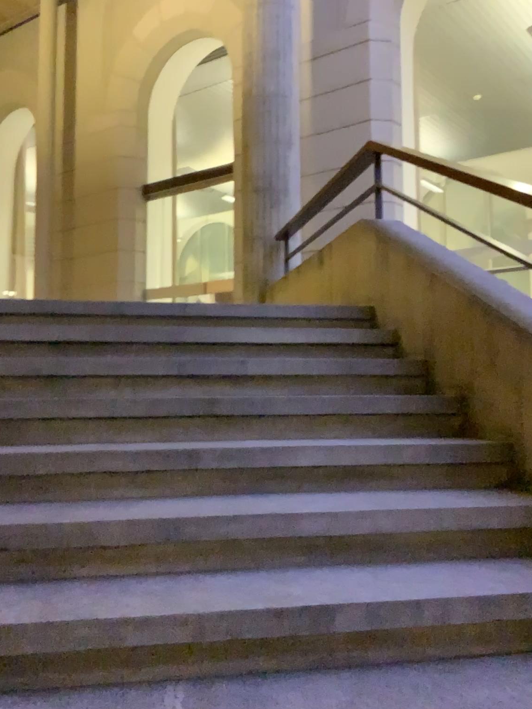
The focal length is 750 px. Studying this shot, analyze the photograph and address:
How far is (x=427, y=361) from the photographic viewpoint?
321cm

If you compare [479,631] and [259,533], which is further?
[259,533]

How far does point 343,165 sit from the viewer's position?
448 centimetres

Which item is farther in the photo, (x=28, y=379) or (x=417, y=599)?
(x=28, y=379)

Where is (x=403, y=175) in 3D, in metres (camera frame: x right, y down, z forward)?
(0.73, -0.95, 3.97)

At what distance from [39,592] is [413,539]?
1042 mm

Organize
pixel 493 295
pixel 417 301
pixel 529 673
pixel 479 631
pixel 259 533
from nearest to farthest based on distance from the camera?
pixel 529 673
pixel 479 631
pixel 259 533
pixel 493 295
pixel 417 301

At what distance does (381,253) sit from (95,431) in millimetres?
1796

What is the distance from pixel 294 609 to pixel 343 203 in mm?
3201

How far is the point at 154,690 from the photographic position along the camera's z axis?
1591 mm

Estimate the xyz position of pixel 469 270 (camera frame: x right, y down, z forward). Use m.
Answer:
(0.82, -0.34, 3.02)

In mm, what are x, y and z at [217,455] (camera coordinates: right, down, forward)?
(-159, 334, 2502)

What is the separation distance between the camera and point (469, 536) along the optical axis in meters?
2.21

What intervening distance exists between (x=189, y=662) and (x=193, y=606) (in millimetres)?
122

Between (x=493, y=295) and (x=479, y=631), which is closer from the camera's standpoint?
(x=479, y=631)

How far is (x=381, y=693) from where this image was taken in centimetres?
161

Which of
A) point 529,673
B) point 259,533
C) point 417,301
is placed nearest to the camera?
point 529,673

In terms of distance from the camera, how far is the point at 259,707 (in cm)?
152

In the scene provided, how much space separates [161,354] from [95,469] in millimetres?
853

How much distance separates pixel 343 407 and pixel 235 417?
420 millimetres

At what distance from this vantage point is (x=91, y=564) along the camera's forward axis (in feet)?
6.47

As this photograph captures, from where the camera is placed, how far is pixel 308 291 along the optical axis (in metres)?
4.76

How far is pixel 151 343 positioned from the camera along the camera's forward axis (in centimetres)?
321
